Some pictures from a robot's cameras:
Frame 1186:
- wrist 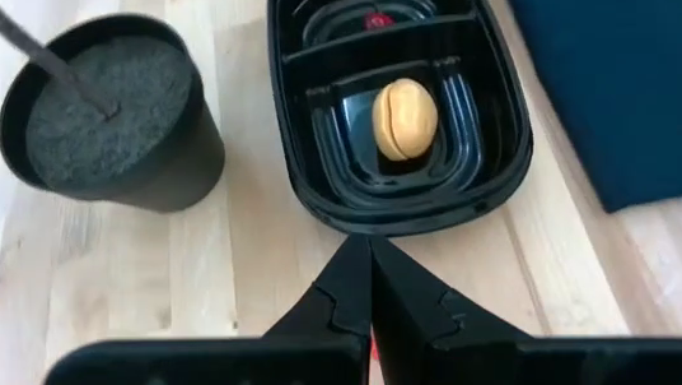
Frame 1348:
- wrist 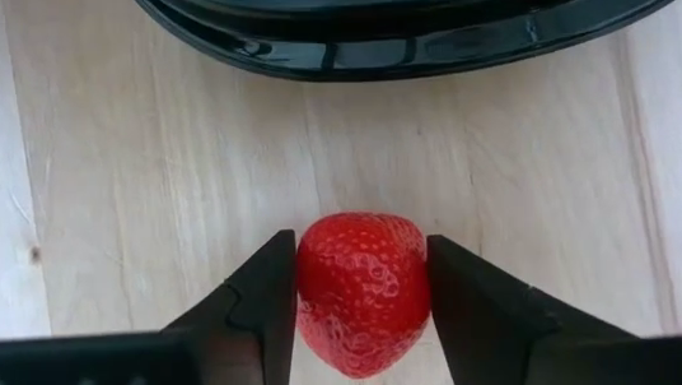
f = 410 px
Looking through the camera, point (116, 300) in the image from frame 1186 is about twenty-nine centimetres away.
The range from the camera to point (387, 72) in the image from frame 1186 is thirty-two centimetres.
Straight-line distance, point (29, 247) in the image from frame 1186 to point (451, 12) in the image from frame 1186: thirty-eight centimetres.
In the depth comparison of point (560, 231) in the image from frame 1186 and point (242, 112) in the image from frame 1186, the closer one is point (560, 231) in the image from frame 1186.
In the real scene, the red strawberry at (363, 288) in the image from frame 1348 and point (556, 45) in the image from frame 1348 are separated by six centimetres, point to point.
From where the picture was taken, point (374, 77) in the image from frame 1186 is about thirty-two centimetres away.
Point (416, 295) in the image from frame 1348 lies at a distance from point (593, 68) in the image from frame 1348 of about nine centimetres.
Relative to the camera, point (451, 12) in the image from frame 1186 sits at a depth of thirty-two centimetres.
